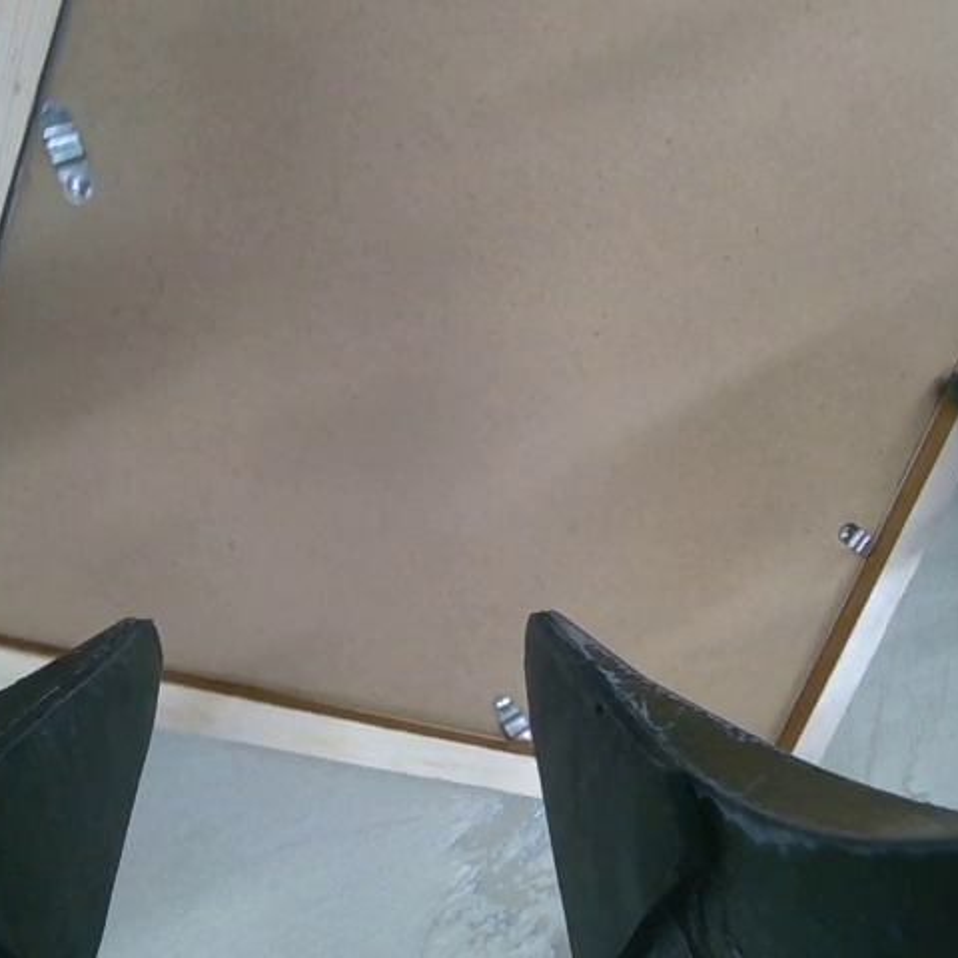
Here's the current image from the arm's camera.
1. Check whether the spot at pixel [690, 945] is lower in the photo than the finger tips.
yes
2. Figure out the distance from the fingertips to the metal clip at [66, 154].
about 0.154 meters
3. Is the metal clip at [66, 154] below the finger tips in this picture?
no
